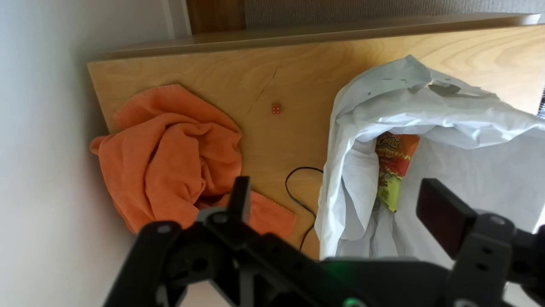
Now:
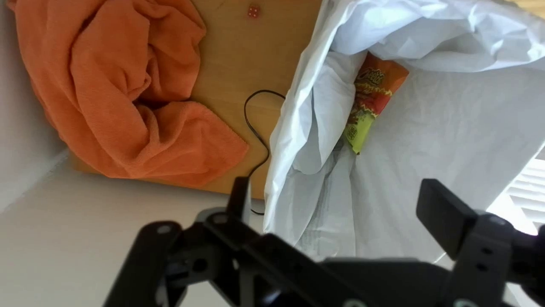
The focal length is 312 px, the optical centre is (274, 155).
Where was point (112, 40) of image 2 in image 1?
[173, 164]
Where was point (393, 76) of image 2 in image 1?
[407, 142]
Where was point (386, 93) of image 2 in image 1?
[405, 157]
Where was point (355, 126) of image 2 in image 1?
[386, 188]
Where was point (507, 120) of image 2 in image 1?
[514, 173]
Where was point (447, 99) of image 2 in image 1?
[461, 153]
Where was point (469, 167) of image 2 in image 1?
hidden
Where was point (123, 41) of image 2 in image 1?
[181, 162]
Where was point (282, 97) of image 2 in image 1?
[317, 171]
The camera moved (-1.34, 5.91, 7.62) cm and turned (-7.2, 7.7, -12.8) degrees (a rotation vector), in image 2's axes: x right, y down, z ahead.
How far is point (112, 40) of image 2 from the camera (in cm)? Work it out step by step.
Match in image 1: (173, 164)
Lens distortion: small
With the camera's turn undone = (173, 164) rotated by (7.2, -7.7, 12.8) degrees = (128, 95)
Disparity in y = 95 - 40 = 55 px
Pixels from centre = 95 - 155 = -60 px
Depth = (focal length * move down - pixels from centre * move ahead) / disparity = (312 * 5.91 - (-60) * 7.62) / 55 = (1843.92 - (-457.2)) / 55 = 2301.12 / 55 = 41.8 cm
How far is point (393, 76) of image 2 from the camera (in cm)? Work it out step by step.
Match in image 1: (407, 142)
Lens distortion: small
With the camera's turn undone = (407, 142) rotated by (7.2, -7.7, 12.8) degrees = (365, 128)
Disparity in y = 128 - 76 = 52 px
Pixels from centre = 128 - 155 = -27 px
Depth = (focal length * move down - pixels from centre * move ahead) / disparity = (312 * 5.91 - (-27) * 7.62) / 52 = (1843.92 - (-205.74)) / 52 = 2049.66 / 52 = 39.4 cm
